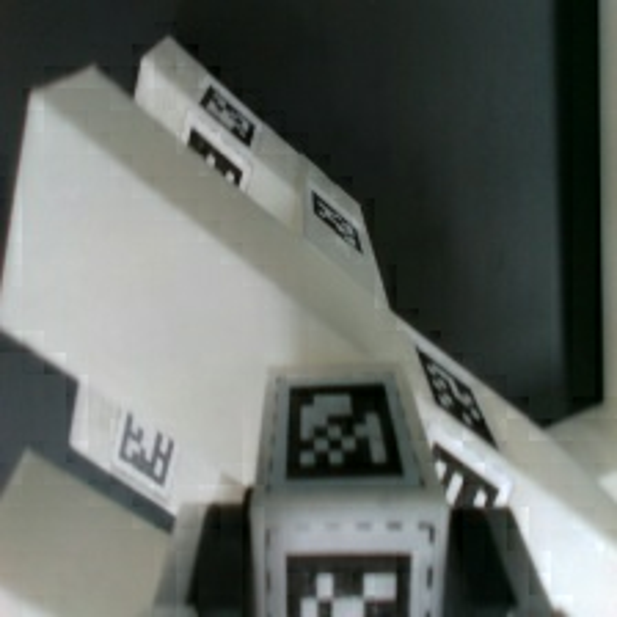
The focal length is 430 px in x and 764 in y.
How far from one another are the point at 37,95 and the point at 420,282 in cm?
16.1

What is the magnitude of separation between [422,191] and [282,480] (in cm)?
14.7

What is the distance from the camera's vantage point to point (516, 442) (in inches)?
4.51

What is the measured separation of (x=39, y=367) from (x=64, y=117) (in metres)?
0.151

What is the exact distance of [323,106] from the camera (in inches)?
7.46

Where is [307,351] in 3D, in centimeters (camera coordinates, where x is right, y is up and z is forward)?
(-0.1, -0.6, 10.2)

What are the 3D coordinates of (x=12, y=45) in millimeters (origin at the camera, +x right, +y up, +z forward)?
(-125, 60, 180)

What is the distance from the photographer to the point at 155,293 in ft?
0.320

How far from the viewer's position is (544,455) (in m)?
0.122

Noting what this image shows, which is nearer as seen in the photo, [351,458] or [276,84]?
[351,458]

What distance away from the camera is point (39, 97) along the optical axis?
0.089 meters

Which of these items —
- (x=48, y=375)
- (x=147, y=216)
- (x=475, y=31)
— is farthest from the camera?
(x=48, y=375)

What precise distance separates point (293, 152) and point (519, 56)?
0.327 feet

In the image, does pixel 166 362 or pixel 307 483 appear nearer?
pixel 307 483

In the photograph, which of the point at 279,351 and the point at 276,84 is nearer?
the point at 279,351

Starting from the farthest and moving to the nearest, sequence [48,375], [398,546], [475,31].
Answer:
[48,375], [475,31], [398,546]

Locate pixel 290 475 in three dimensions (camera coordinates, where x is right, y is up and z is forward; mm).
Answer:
(-4, -16, 70)

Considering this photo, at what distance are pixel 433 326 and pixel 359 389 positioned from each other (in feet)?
0.448

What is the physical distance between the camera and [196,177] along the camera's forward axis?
107 mm

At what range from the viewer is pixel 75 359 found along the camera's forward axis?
9.9 cm

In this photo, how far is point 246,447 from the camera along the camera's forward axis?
0.106 meters

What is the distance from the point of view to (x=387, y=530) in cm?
6.8

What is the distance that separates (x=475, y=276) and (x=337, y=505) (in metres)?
0.161
